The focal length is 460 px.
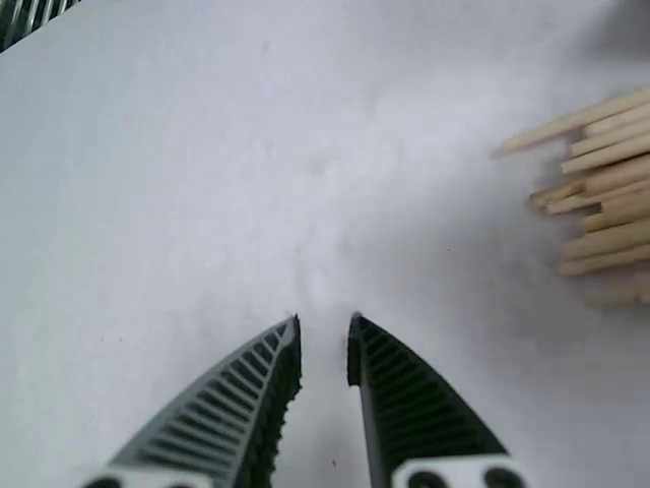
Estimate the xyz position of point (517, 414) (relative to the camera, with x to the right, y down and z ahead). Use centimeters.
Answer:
(5.6, 4.9, 13.3)

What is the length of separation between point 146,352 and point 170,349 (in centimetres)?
1.2

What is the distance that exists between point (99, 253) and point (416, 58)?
18.1cm

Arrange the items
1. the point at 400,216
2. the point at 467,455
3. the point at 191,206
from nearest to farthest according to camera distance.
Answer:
1. the point at 467,455
2. the point at 400,216
3. the point at 191,206

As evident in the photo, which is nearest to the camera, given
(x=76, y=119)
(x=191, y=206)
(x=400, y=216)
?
(x=400, y=216)

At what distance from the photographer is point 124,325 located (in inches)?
8.25

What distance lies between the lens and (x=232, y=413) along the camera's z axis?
0.312 ft

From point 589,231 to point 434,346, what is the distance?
6.0 centimetres

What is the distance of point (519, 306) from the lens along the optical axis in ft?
0.472

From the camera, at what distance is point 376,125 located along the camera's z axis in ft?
0.639

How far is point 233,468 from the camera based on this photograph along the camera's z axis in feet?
0.263

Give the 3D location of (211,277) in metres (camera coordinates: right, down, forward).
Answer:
(-0.049, 0.014, 0.201)

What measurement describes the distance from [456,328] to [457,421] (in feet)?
0.205

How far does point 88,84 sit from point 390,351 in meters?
0.295

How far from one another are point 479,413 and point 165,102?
0.761 ft

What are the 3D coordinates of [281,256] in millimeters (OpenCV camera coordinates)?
(-18, 5, 190)

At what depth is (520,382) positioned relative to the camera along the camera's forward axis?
5.35 inches

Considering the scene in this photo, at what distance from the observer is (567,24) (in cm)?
17.3

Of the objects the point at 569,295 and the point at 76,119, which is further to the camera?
the point at 76,119

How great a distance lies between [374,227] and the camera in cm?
17.7

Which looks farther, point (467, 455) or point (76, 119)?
point (76, 119)

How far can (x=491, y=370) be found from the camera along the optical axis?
140 millimetres

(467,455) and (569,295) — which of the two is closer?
(467,455)
